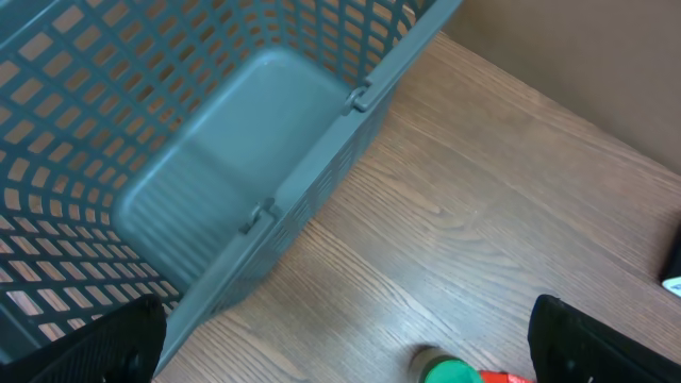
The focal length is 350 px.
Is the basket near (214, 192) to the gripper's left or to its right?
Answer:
left
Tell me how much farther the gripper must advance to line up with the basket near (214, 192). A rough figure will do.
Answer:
~37 centimeters
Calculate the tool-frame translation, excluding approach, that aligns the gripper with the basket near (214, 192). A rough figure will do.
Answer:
left 18 centimeters and down 14 centimeters
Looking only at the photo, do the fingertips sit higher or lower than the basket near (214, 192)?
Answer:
lower
